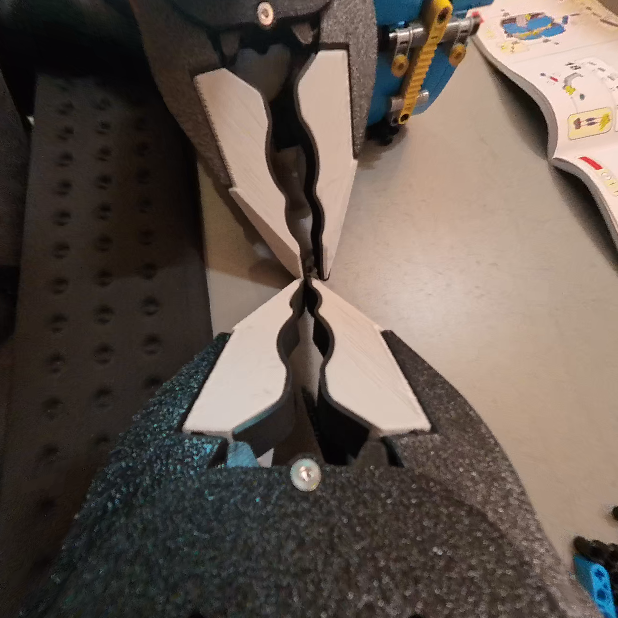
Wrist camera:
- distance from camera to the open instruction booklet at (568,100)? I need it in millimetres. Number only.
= 185
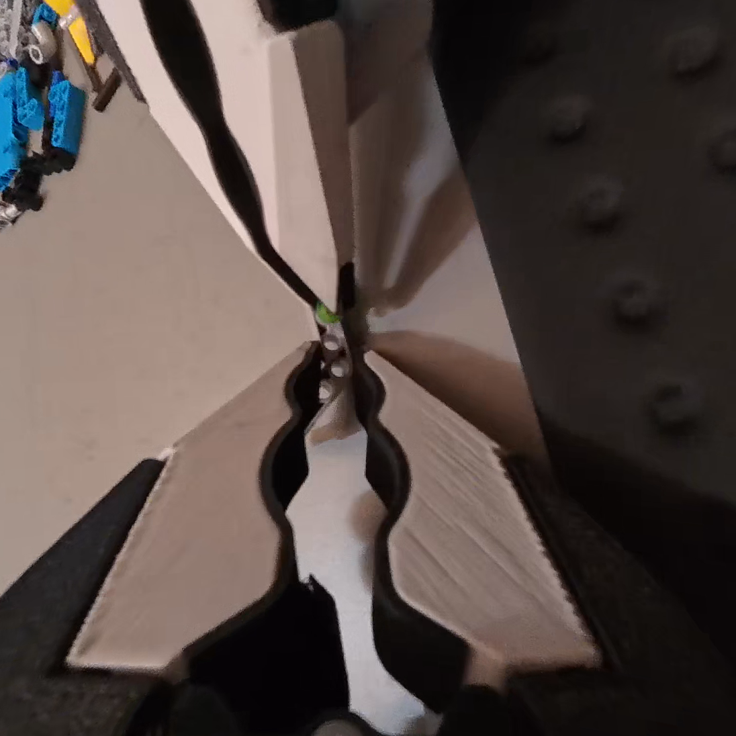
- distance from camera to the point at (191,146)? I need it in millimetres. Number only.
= 129
